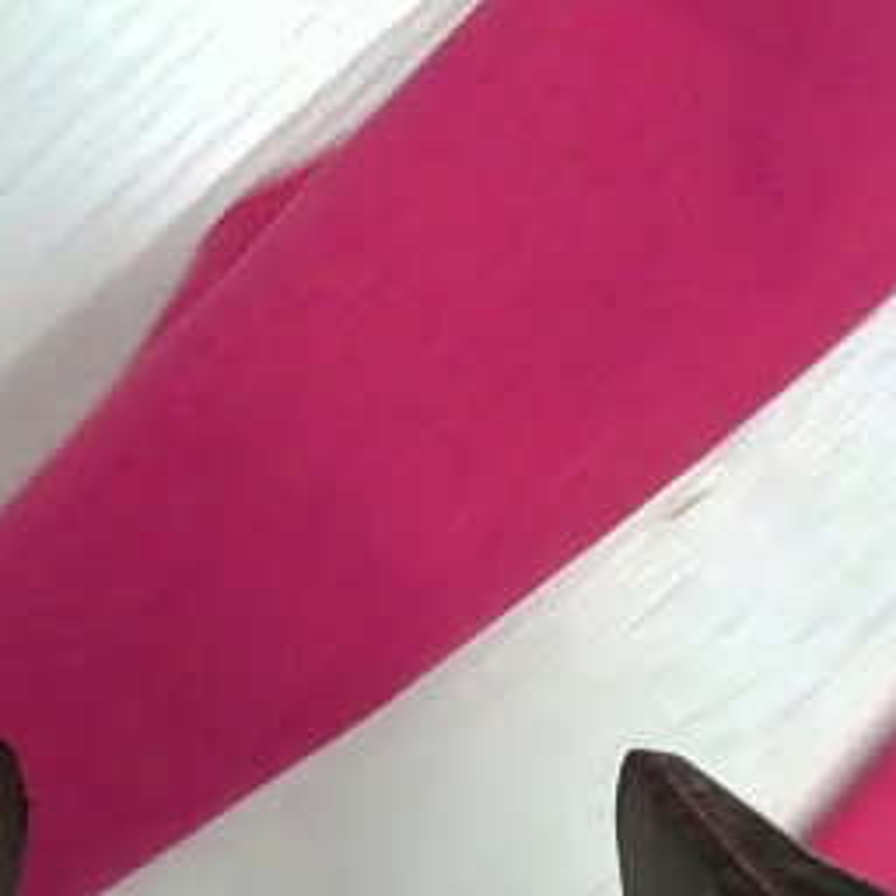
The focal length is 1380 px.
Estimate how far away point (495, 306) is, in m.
0.207
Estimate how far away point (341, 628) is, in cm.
21.6
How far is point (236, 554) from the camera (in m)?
0.210
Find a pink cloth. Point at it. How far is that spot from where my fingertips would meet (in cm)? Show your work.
Where the fingertips would meet: at (315, 784), depth ≈ 14.9 cm
Pink cloth: at (831, 1), depth ≈ 20.5 cm
Forward = object depth − fingertip depth = 20.5 − 14.9 = 5.6 cm
Right of the fingertips ≈ 7.5 cm
Down from the fingertips ≈ -11.1 cm
Straight-line distance = √(forward² + right² + down²) = √(5.6² + 7.5² + (-11.1)²) = 14.5 cm
